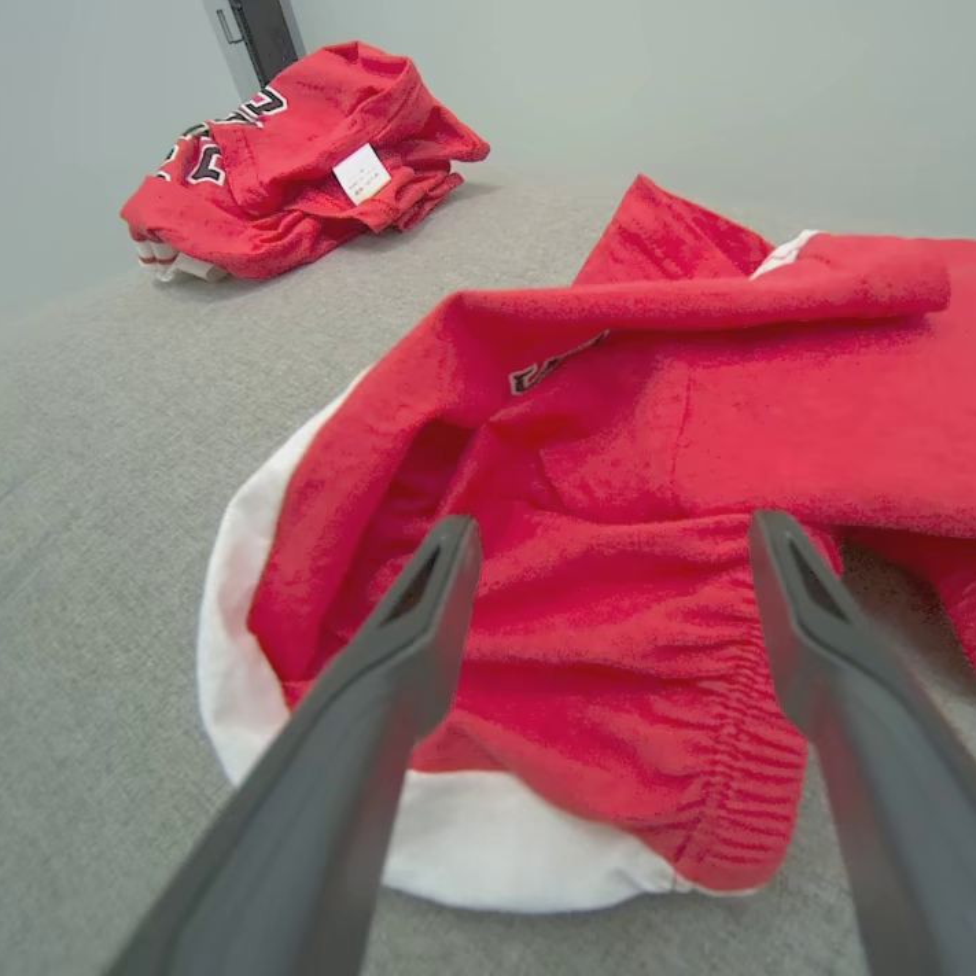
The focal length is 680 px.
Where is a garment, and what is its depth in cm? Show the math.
Position in the image: (243, 209)
Edges: (155, 268), (430, 96)
Span in pixels = √((430 - 155)² + (268 - 96)²) = 324 px
True span ≈ 18.8 cm
Distance from the camera = focal length × true span / span in pixels = 680 × 18.8 / 324 = 39.5 cm
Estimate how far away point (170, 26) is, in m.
0.716
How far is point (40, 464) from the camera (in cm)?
27.8
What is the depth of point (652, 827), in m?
0.122
